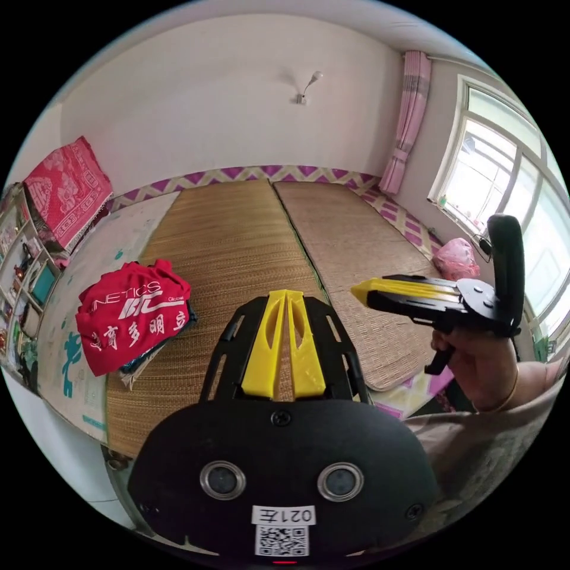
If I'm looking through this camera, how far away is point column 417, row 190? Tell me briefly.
148.2 cm.

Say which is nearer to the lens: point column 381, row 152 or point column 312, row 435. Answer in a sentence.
That would be point column 312, row 435.

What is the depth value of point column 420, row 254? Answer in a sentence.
It's roughly 110.6 cm from the lens.

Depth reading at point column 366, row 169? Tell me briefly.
Estimated at 180.7 cm.

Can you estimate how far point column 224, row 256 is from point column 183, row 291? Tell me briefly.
Close to 40.6 cm.

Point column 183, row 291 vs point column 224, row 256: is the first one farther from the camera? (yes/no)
No.

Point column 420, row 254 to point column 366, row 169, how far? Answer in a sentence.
The distance is about 154.0 cm.

